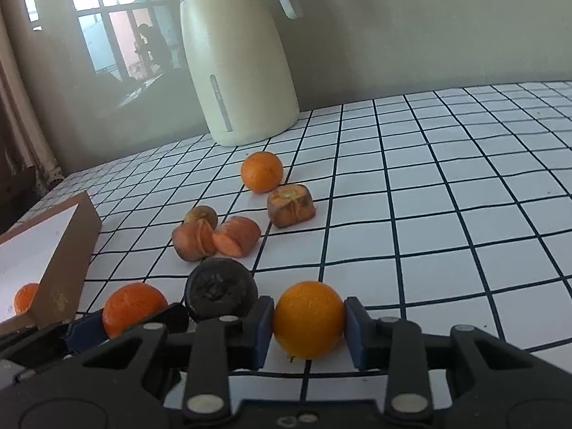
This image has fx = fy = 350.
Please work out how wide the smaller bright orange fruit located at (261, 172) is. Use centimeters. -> 3.9 centimeters
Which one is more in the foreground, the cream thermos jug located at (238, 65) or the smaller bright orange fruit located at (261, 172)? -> the smaller bright orange fruit
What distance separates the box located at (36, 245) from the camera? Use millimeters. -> 332 millimeters
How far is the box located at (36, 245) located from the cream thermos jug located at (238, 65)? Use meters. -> 0.340 meters
